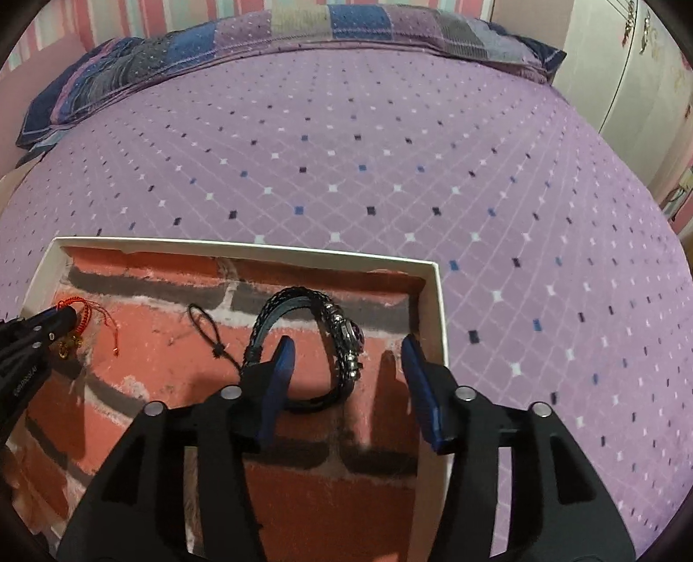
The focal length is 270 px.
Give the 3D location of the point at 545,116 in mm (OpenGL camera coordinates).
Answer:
(415, 337, -364)

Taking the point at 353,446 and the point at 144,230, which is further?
the point at 144,230

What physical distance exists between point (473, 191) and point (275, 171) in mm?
175

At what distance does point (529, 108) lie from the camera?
37.2 cm

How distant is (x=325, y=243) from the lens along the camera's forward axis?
0.180 meters

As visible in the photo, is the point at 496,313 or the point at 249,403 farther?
the point at 496,313

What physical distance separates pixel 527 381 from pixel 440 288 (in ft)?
0.290

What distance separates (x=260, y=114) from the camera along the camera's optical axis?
279mm

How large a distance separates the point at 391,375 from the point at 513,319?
0.090m

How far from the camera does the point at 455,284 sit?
165mm

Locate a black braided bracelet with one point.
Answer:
(340,333)

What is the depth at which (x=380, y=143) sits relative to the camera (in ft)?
0.797

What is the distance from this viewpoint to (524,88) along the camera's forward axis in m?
0.469

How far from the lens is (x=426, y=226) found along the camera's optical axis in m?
0.190

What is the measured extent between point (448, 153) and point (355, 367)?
9.04 inches

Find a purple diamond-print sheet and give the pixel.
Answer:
(389, 171)

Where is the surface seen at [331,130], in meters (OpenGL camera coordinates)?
(-0.016, 0.158, -0.253)

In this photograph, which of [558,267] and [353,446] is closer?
[353,446]

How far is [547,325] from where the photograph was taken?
0.487ft
